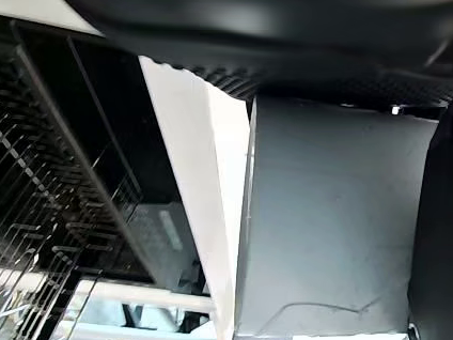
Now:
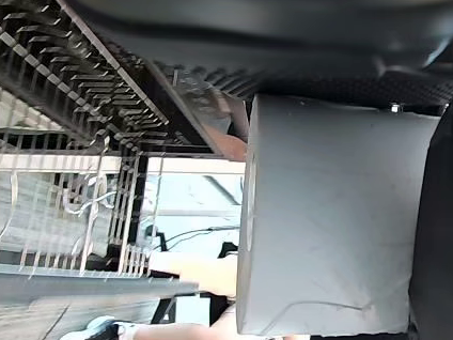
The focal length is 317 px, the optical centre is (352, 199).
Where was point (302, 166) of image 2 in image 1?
moved
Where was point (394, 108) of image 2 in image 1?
moved
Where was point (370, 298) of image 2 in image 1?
moved
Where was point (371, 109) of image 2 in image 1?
moved
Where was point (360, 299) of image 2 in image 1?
moved
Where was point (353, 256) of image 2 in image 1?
moved
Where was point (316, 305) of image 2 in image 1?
moved
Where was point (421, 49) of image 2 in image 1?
on the gripper
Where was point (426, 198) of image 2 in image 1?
on the gripper
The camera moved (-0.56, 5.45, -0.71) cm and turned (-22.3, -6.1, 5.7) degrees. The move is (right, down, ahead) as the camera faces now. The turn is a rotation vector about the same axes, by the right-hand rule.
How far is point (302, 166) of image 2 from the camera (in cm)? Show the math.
In image 1: it moved, so can't triangulate
Depth by eye ≈ 7.2 cm
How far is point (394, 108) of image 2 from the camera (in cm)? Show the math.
In image 1: it moved, so can't triangulate
Depth by eye ≈ 7.8 cm
